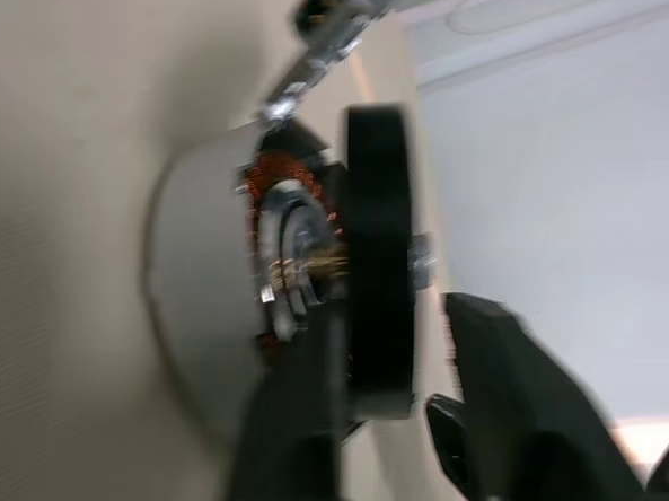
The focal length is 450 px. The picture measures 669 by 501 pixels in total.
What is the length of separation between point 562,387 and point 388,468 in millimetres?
187

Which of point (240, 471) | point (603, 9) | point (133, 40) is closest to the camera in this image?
point (240, 471)

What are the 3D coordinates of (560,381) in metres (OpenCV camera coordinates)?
(0.035, 0.020, 0.067)

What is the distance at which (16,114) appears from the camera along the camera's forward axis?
80mm

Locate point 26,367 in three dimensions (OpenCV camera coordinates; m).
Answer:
(-0.051, 0.019, 0.073)

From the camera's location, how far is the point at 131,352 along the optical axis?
0.091 metres

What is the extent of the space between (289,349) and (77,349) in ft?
0.128

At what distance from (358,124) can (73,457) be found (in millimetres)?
85

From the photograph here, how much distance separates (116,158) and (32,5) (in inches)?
1.24

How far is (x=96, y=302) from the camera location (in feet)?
0.285

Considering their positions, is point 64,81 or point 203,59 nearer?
point 64,81

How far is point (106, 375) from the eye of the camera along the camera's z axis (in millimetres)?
85

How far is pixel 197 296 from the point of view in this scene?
95 mm

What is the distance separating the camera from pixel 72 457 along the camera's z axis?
0.247 ft

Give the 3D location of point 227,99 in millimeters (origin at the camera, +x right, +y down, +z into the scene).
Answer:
(-34, -48, 142)

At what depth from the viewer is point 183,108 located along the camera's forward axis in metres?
0.121

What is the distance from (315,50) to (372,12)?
0.63 inches

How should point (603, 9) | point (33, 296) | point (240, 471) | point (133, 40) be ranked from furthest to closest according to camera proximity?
point (603, 9), point (133, 40), point (33, 296), point (240, 471)

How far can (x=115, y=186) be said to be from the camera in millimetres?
96

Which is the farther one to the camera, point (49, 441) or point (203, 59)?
point (203, 59)

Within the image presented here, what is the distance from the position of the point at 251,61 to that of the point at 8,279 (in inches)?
4.57

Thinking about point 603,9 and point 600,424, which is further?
point 603,9

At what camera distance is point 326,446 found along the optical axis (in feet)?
0.203
